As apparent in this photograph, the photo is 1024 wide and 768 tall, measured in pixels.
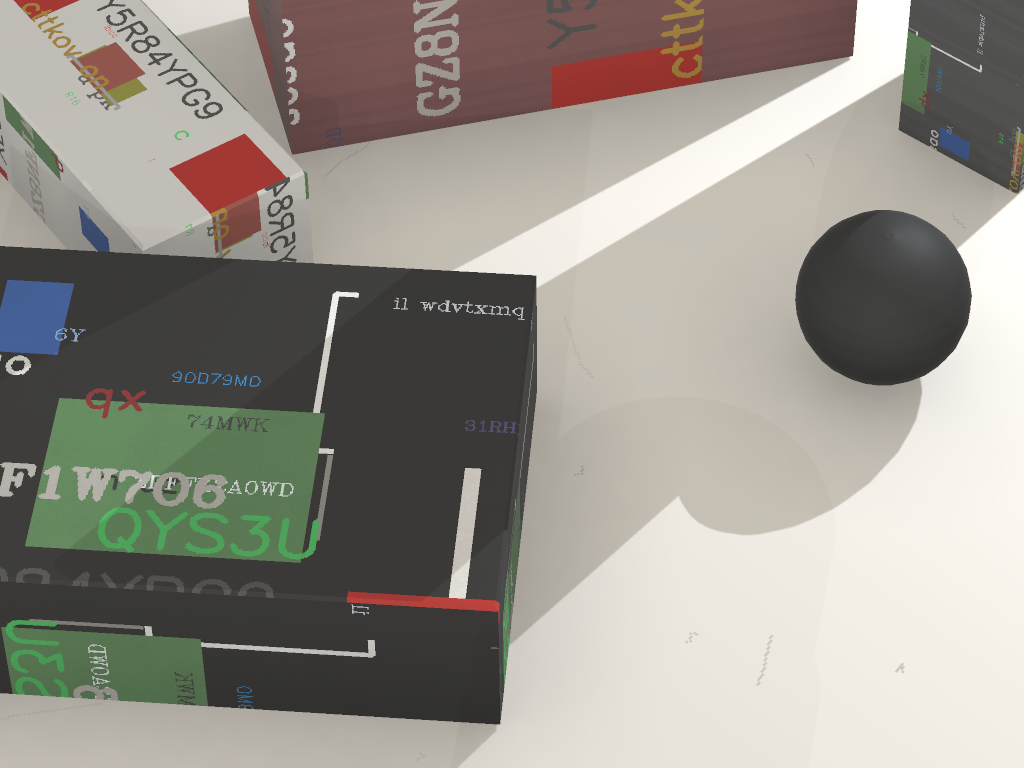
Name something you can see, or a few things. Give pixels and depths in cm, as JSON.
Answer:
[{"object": "ball", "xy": [883, 297], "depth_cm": 86.5}]

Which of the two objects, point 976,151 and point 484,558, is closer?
point 484,558

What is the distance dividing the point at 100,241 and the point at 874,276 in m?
0.193

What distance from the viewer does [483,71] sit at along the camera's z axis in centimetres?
94.9

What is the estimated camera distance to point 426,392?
83.9 cm

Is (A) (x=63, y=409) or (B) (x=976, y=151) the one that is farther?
(B) (x=976, y=151)

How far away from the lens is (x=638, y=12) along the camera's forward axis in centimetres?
94.7

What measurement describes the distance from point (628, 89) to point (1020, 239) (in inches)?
4.46

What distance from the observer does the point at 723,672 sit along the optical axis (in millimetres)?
835

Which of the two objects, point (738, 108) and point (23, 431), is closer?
point (23, 431)

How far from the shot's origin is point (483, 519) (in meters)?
0.812

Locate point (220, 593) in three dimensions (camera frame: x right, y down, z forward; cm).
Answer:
(-6.4, 4.6, 79.9)

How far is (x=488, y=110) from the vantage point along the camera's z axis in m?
0.959

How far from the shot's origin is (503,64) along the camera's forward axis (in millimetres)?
949

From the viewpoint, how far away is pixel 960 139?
943mm

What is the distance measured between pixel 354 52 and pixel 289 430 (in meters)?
0.141

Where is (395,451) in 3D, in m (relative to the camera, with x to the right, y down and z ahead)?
(-0.026, 0.015, 0.826)
